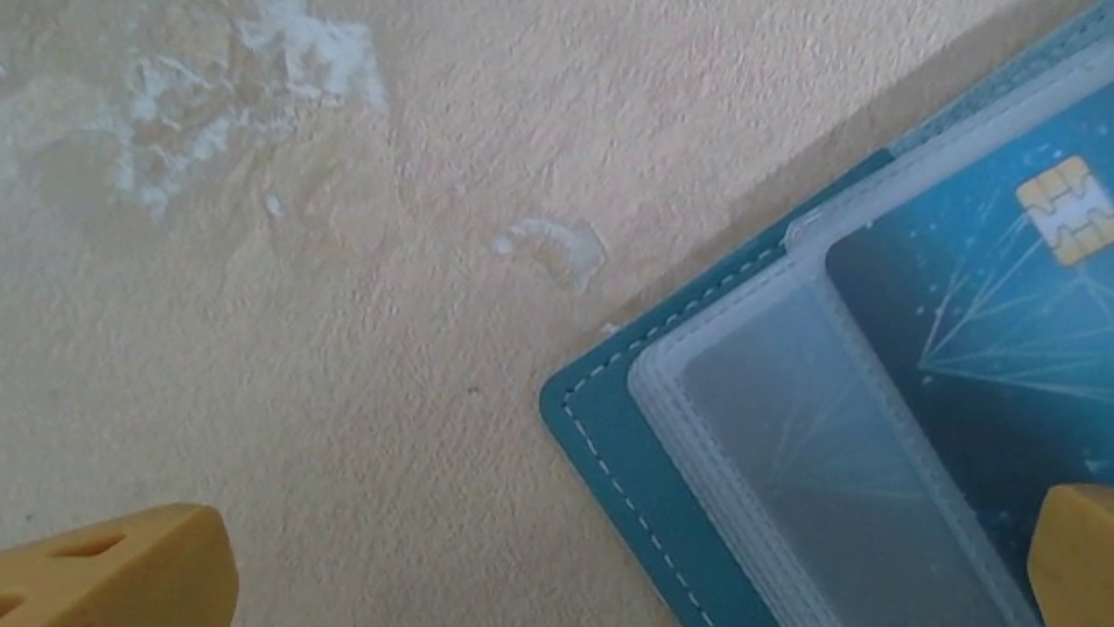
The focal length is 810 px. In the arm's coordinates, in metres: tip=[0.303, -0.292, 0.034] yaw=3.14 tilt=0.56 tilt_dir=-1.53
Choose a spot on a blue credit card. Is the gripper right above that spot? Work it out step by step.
Blue credit card: at (1081, 281)
Where the gripper would land: (625, 505)
Offset right in the picture ~ 0.053 m
Offset up in the picture ~ 0.028 m
Picture right, in the arm's axes = (cos(yaw), sin(yaw)) = (cos(3.14), sin(3.14)) = (-1.000, 0.002)
Picture up, in the arm's axes = (-sin(yaw), cos(yaw)) = (-0.002, -1.000)
Move = offset right * picture right + offset up * picture up = 0.053 * (-1.000, 0.002) + 0.028 * (-0.002, -1.000) = (-0.053, -0.028) m
New position = tip + move = (0.303, -0.292) + (-0.053, -0.028) = (0.250, -0.320) m
Distance to move = sqrt((-0.053)**2 + (-0.028)**2) = 0.060 m
Lined up (within 0.02 m)? 0.060 >= 0.02, so no
